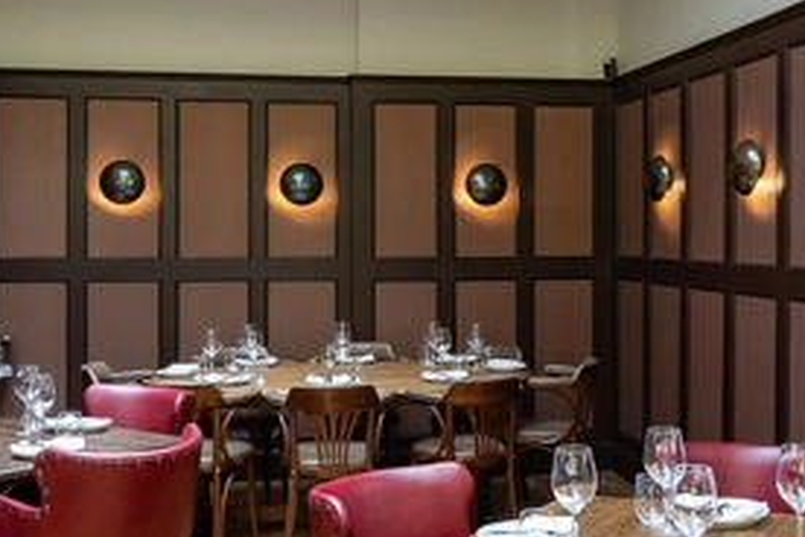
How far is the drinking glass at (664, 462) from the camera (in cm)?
245.7
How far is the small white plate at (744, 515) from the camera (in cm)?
263.1
